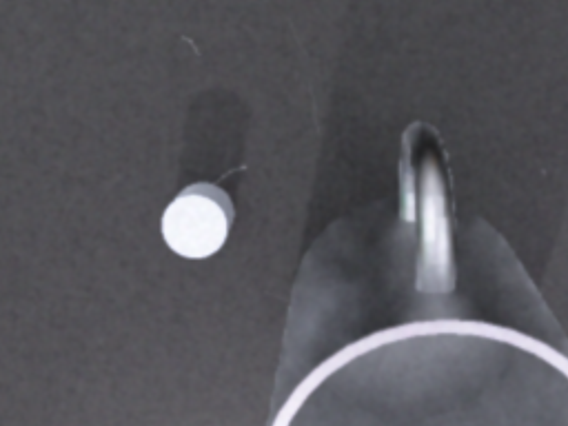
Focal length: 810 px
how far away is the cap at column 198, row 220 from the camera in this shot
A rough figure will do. ~0.29 m
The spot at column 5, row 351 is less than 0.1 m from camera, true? no
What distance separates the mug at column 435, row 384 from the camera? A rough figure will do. ~0.31 m
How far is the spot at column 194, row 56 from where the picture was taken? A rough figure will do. ~0.29 m
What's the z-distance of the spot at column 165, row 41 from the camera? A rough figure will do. ~0.29 m
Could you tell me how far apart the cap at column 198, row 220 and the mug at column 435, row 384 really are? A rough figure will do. ~0.11 m
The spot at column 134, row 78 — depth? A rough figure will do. ~0.29 m
